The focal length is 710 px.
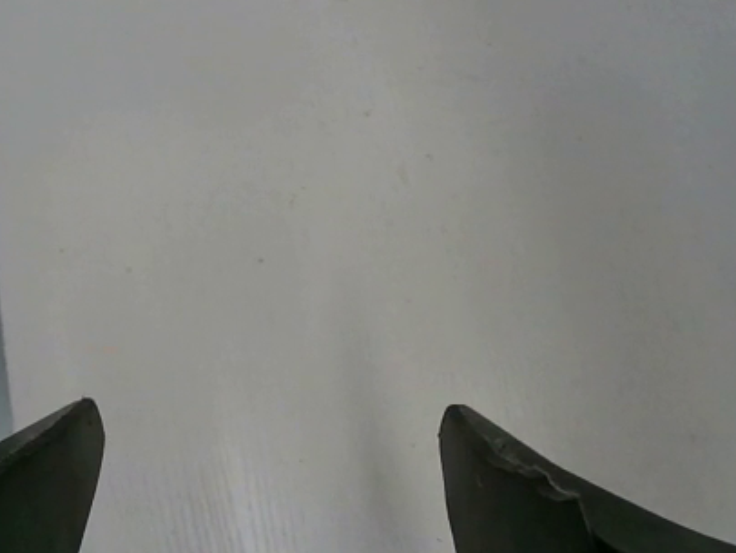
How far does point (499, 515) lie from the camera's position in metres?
0.11

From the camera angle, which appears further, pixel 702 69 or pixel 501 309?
pixel 702 69

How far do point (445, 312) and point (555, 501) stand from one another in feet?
0.76

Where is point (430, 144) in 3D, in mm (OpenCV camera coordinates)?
(29, -62, 349)

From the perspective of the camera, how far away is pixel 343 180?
0.35 meters

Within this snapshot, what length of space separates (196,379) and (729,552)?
272 millimetres

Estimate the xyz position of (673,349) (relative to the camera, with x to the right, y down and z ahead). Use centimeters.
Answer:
(13.0, 3.2, 31.4)

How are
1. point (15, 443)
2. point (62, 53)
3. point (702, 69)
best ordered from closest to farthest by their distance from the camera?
point (15, 443)
point (702, 69)
point (62, 53)

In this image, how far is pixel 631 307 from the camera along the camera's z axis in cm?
32.0

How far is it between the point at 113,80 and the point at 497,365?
24.4 centimetres

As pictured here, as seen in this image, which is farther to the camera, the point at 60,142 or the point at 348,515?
the point at 60,142

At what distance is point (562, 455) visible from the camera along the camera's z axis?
304 mm

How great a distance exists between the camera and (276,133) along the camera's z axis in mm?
356

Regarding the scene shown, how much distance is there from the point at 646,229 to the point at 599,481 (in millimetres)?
114

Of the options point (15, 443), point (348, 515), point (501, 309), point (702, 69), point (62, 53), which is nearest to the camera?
point (15, 443)

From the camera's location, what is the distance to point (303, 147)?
13.88 inches

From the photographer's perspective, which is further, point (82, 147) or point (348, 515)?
point (82, 147)

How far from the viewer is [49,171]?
0.36 metres

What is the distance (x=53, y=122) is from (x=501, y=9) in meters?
0.23

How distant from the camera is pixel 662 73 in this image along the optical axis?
13.85 inches

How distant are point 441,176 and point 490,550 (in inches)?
9.84

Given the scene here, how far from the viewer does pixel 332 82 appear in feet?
1.19

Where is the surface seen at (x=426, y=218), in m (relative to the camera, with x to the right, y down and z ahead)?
(0.027, -0.026, 0.338)
